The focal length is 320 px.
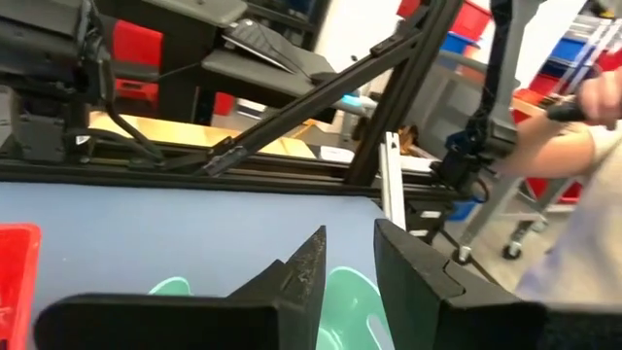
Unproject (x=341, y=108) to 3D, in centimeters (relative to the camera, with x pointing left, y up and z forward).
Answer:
(-6.0, 15.2, 68.5)

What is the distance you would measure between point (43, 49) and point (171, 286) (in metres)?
0.202

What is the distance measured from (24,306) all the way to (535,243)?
2.684 metres

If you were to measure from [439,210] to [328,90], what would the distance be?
1.104 ft

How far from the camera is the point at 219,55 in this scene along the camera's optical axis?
0.644m

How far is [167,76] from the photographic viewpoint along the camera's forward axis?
62.2cm

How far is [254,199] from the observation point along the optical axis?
1.198 feet

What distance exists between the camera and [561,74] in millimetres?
1834

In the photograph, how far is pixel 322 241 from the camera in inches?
3.30

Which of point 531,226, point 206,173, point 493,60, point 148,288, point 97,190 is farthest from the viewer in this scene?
point 531,226

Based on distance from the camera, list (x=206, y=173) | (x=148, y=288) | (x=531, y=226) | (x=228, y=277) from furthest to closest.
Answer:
(x=531, y=226), (x=206, y=173), (x=228, y=277), (x=148, y=288)

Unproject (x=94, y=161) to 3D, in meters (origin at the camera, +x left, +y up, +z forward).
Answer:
(0.216, 0.016, 0.307)

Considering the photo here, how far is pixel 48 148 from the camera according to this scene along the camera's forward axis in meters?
0.274

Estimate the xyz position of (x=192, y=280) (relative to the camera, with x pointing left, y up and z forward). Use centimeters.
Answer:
(9.6, -8.1, 24.9)

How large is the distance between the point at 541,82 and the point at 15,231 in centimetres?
238.7

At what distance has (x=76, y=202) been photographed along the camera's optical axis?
0.896 feet

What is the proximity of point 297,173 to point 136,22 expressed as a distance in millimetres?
420

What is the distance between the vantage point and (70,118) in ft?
0.898

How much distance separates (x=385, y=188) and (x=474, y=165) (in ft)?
0.787

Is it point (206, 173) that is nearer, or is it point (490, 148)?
point (206, 173)

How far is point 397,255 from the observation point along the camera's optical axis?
79 mm

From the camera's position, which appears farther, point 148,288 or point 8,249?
point 148,288

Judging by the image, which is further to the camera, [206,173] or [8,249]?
[206,173]
